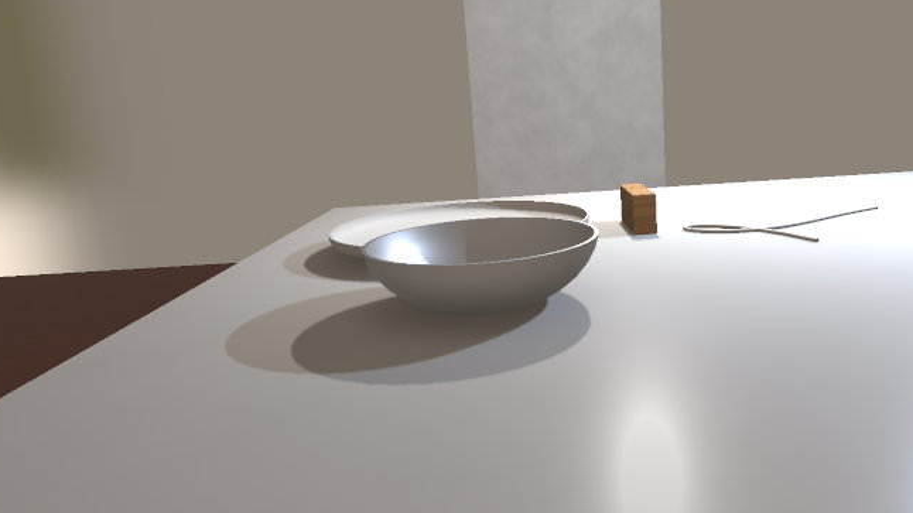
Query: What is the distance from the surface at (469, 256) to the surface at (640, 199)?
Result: 22.0 cm
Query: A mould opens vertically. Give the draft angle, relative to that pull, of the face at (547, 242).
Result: 33 deg
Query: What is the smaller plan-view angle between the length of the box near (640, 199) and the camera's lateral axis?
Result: 86 deg
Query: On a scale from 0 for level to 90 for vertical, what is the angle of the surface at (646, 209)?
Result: 90 deg
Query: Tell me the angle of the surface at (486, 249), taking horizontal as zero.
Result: 50 deg
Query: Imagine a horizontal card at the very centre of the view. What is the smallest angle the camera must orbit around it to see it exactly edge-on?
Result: 12 deg
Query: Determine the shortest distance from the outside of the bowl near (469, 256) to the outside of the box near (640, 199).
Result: 16.8 cm
